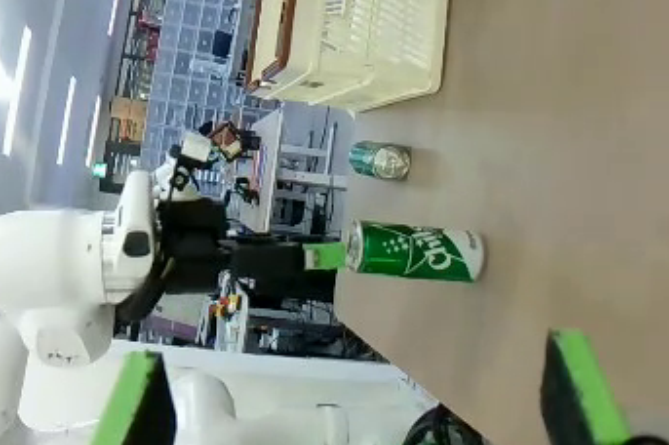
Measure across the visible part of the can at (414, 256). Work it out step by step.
True span ~ 4.9 cm
Edges: (412, 278), (417, 228)
Span in the image = sqrt((417 - 412)**2 + (278 - 228)**2) = 50 px
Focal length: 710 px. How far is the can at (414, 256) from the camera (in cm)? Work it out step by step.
Distance from the camera = focal length * true span / span in the image = 710 * 4.9 / 50 = 69.6 cm
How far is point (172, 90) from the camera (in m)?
5.746
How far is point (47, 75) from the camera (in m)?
5.110
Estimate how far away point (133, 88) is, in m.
6.022
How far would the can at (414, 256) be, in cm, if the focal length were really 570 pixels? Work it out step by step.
Distance from the camera = focal length * true span / span in the image = 570 * 4.9 / 50 = 55.9 cm
